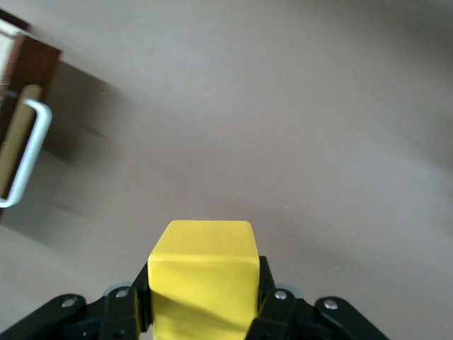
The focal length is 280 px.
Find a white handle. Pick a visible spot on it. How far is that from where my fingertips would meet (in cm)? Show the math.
Where the fingertips would meet: pixel (210, 270), depth ≈ 16.4 cm
White handle: pixel (39, 129), depth ≈ 38.5 cm
Forward = object depth - fingertip depth = 38.5 - 16.4 = 22.1 cm
Right of the fingertips ≈ -25.7 cm
Down from the fingertips ≈ -11.9 cm
Total distance = sqrt(forward^2 + right^2 + down^2) = sqrt(22.1^2 + (-25.7)^2 + (-11.9)^2) = 35.9 cm
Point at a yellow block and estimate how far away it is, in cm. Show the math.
Pixel: (203, 262)
Opposite edges: (148, 280), (258, 280)
Size in pixels = 258 - 148 = 110 px
Physical size ≈ 4.9 cm
Distance from the camera = focal length * physical size / size in pixels = 280 * 4.9 / 110 = 12.5 cm
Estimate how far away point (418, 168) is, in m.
0.486
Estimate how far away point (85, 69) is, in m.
0.511
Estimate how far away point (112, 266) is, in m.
0.565
